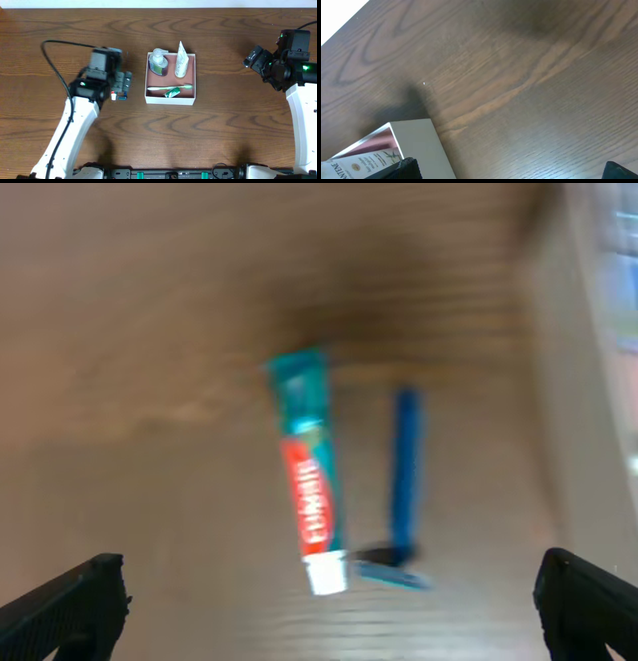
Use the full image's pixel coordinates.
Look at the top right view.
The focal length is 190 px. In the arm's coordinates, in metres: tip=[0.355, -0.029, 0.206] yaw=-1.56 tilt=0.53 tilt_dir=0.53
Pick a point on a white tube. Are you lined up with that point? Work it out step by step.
White tube: pixel (356, 169)
Spot straight below the gripper: (547, 132)
Offset right in the image ≈ -0.226 m
Offset up in the image ≈ -0.043 m
Image right, in the arm's axes = (cos(yaw), sin(yaw)) = (cos(-1.56), sin(-1.56)) = (0.011, -1.000)
Image up, in the arm's axes = (-sin(yaw), cos(yaw)) = (1.000, 0.011)
Move = offset right × image right + offset up × image up = -0.226 × (0.011, -1.000) + (-0.043) × (1.000, 0.011) = (-0.045, 0.226) m
New position = tip + move = (0.355, -0.029) + (-0.045, 0.226) = (0.310, 0.197) m
Length of the move = √((-0.045)² + 0.226²) = 0.230 m
Lined up (within 0.02 m)? 0.230 ≥ 0.02, so no
